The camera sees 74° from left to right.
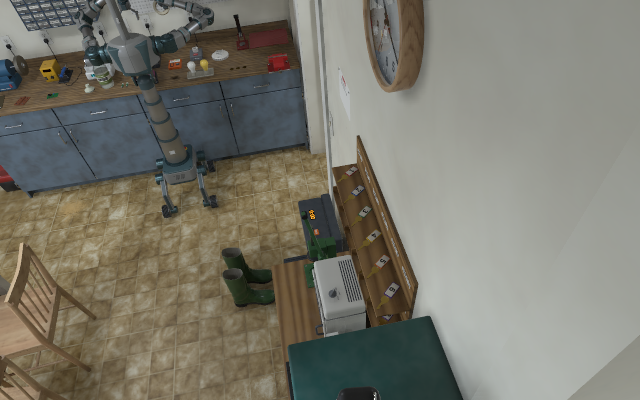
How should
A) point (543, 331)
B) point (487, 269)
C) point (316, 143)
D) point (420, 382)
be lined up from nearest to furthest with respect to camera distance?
point (543, 331) → point (487, 269) → point (420, 382) → point (316, 143)

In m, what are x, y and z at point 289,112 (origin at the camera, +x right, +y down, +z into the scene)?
(-0.259, -0.743, 3.633)

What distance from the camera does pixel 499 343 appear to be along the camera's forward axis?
0.732 metres

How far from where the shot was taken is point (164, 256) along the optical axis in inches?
129.18

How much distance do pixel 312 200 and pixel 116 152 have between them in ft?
6.392

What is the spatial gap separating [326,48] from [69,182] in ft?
9.385

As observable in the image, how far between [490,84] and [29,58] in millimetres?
4048

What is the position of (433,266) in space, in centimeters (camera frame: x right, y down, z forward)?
(26.9, 15.8, 101.6)

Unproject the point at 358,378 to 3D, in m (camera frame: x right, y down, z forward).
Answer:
(0.091, 0.424, 1.016)

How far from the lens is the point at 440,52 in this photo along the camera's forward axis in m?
0.753

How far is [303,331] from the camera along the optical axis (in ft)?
6.576

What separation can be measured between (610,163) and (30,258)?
106.26 inches

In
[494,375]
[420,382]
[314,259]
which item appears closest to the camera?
[494,375]

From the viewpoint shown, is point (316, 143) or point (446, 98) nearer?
point (446, 98)

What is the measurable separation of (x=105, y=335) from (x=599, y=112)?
315.8 cm

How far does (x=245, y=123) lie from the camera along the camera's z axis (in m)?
3.631

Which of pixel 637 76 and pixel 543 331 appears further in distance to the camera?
pixel 543 331

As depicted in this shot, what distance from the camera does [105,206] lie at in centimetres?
368.0

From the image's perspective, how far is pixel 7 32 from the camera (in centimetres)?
334.4

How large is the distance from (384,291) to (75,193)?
3458 mm

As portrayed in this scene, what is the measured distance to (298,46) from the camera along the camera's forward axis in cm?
323.2

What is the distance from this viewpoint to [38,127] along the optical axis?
3.302 m

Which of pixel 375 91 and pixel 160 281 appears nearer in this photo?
pixel 375 91
